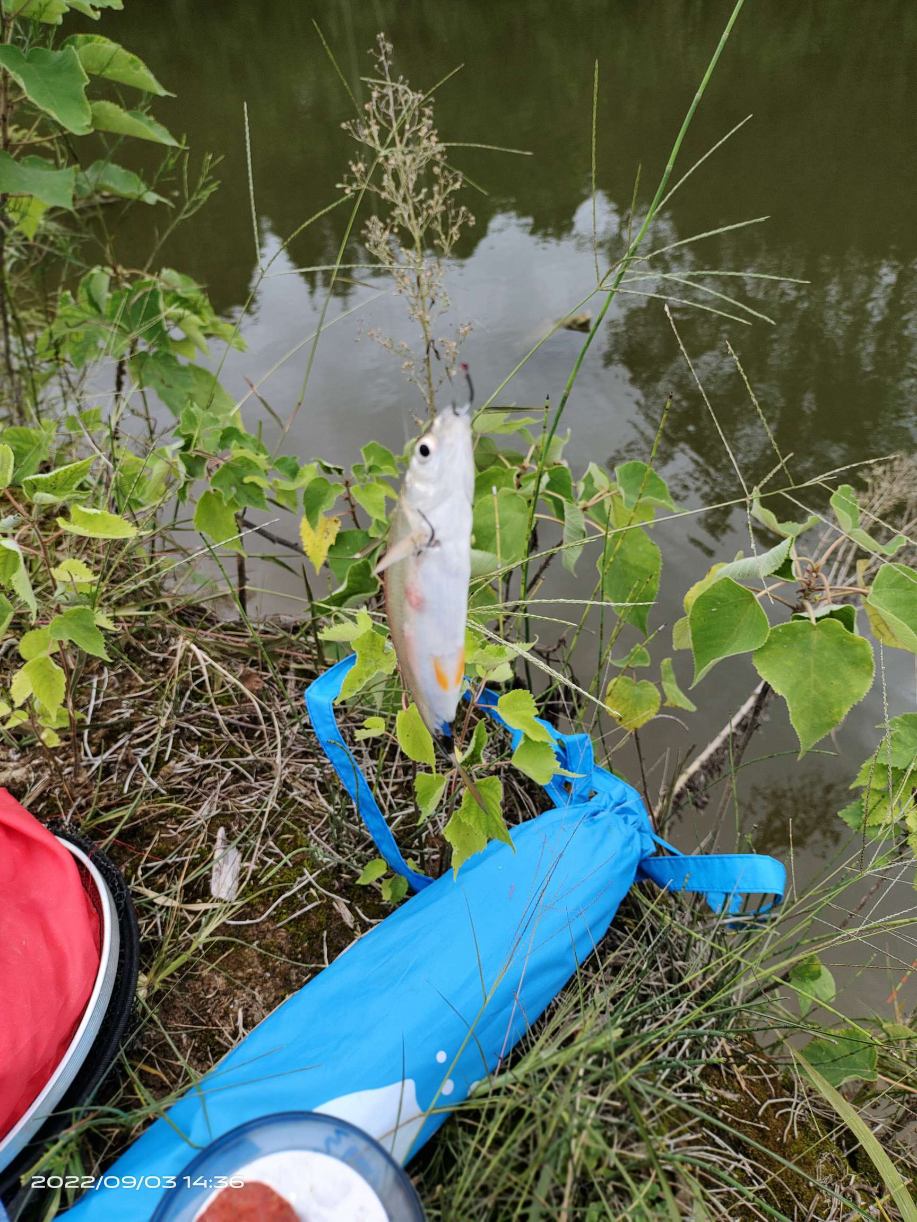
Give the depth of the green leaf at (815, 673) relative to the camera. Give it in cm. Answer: 57.1 centimetres
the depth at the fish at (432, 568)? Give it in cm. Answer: 35.1 centimetres
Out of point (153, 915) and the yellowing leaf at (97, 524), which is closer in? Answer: the yellowing leaf at (97, 524)
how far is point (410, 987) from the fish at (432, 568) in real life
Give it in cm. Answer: 33.2 centimetres
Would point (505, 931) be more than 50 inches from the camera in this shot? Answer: no
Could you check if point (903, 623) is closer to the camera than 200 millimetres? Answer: no
